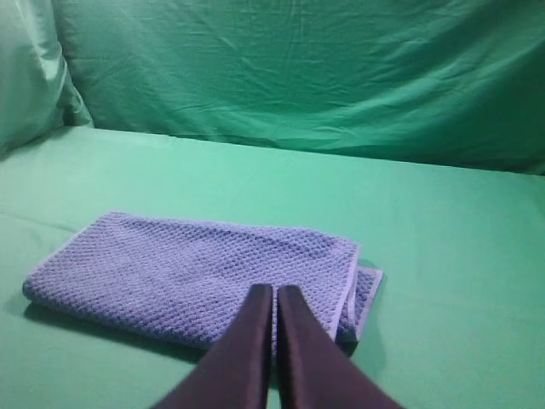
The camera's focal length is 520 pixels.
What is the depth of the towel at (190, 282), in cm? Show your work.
Physical size ~ 36.5 cm
Edges: (35, 269), (372, 298)
Size in the image = sqrt((372 - 35)**2 + (298 - 269)**2) = 338 px
Depth = focal length * physical size / size in the image = 520 * 36.5 / 338 = 56.2 cm
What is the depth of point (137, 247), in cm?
61.6
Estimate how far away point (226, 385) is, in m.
0.071
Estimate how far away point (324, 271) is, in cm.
55.6
